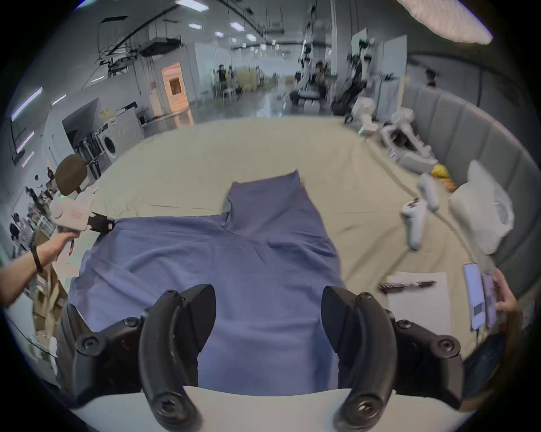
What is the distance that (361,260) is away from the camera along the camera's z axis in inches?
9.29

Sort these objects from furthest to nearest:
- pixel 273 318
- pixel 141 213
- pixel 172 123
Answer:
pixel 172 123 → pixel 141 213 → pixel 273 318

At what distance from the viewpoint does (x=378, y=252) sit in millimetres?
240

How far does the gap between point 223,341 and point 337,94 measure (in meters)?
4.48

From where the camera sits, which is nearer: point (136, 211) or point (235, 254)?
point (235, 254)

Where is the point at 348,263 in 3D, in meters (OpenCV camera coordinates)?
(0.127, 0.077, 0.235)

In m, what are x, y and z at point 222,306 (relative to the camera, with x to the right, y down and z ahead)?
(-0.070, 0.132, 0.202)

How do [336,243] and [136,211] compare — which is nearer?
[336,243]

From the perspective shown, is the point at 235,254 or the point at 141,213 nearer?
the point at 235,254

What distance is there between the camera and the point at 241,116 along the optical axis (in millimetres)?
2752

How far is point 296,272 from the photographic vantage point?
0.757 feet

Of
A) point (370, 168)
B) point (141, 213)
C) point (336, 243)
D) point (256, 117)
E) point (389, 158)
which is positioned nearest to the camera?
point (336, 243)

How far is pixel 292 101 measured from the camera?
311.0 centimetres

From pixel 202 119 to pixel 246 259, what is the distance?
3798 millimetres

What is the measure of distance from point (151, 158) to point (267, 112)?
9.405ft

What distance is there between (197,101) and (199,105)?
64.4cm

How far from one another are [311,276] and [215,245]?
6.75 inches

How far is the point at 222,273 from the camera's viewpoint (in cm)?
23.7

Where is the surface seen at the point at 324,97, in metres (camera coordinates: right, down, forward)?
(1.306, -2.888, 3.034)

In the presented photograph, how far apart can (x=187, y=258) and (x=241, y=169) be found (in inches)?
11.03

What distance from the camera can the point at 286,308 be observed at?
7.76 inches

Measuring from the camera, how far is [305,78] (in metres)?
2.65

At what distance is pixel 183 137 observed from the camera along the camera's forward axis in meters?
0.71
